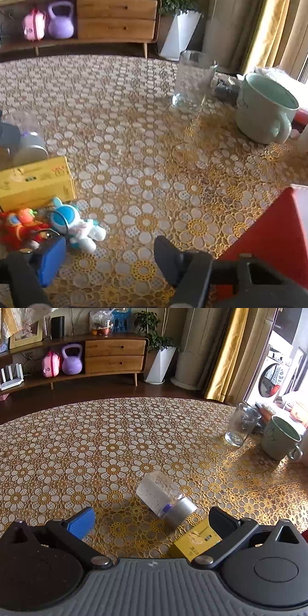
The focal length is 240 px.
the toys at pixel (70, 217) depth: 17.9cm.
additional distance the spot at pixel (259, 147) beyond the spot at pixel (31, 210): 14.1cm.
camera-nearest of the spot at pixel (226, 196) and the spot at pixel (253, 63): The spot at pixel (226, 196).
